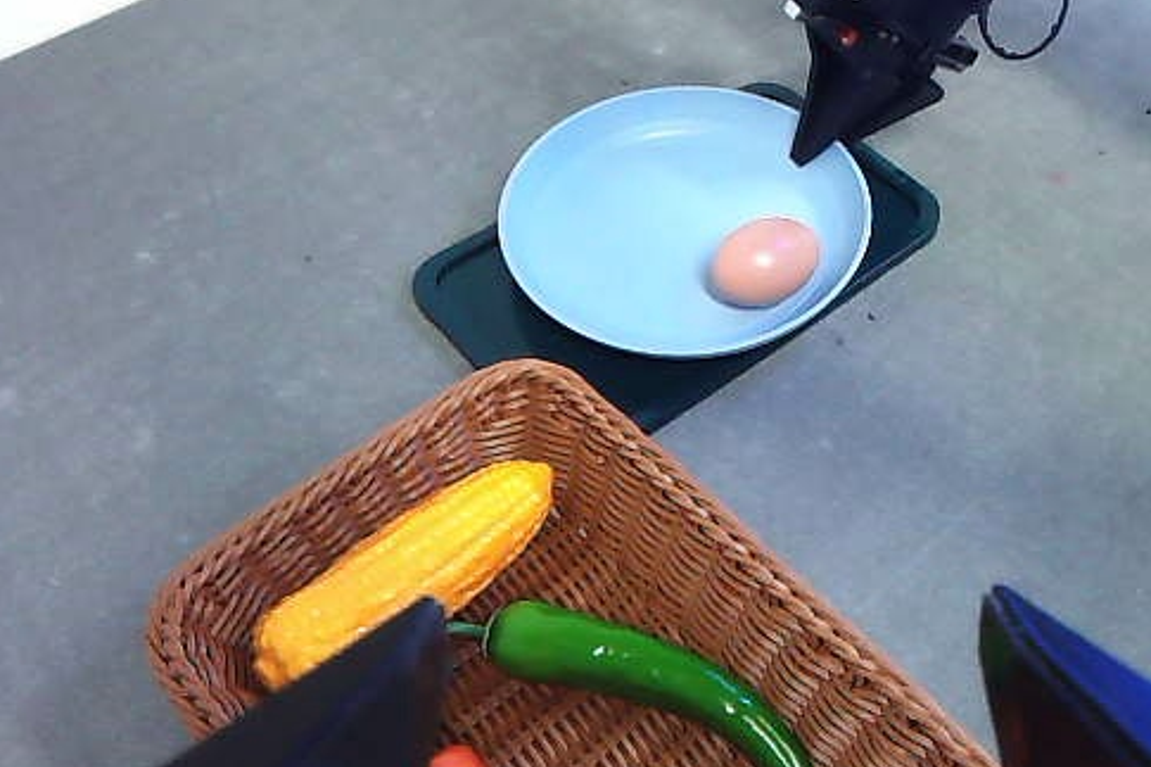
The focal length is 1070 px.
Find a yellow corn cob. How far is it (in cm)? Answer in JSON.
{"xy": [404, 561], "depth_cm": 42.7}
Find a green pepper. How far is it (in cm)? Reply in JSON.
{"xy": [679, 677], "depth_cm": 41.8}
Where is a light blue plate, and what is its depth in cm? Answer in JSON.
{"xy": [618, 207], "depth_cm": 62.3}
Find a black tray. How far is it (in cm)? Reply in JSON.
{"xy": [475, 300], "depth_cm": 58.3}
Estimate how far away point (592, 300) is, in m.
0.578
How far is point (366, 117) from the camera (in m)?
0.677
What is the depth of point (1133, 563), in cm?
49.4
